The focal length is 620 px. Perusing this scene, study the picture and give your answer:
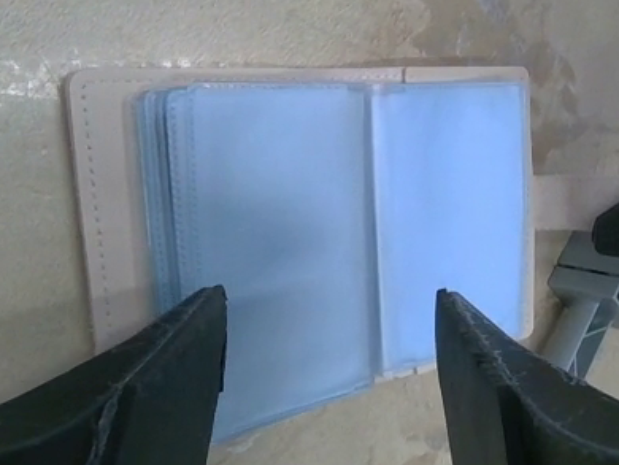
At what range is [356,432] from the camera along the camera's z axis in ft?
0.69

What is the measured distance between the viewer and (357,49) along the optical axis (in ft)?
0.63

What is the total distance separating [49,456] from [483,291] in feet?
0.57

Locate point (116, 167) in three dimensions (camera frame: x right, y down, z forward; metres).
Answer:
(-0.048, -0.016, 0.158)

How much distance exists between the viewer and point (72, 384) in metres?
0.09

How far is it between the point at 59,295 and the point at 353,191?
8.4 centimetres

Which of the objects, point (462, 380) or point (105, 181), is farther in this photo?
point (105, 181)

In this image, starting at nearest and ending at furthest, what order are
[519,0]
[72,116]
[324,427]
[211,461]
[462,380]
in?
[462,380], [72,116], [211,461], [324,427], [519,0]

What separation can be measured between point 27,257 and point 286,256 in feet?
0.21

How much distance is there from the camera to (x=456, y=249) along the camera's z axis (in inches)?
8.17

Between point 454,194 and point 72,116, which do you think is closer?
point 72,116

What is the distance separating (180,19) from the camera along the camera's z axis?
16.2 centimetres

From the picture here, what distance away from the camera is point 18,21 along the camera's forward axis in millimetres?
143

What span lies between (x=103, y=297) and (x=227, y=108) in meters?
0.06

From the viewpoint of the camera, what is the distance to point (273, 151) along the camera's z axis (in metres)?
0.17

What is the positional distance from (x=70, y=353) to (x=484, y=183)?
13.7 centimetres

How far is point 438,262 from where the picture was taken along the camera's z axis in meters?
0.21

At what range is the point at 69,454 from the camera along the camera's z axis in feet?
0.23

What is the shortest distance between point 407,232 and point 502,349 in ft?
0.33

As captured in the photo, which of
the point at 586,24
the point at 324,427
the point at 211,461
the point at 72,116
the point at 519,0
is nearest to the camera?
the point at 72,116

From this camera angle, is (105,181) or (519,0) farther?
(519,0)

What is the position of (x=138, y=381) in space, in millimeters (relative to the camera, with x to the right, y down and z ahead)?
(-24, 21, 93)

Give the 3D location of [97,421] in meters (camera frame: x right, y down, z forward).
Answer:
(-0.026, 0.023, 0.079)
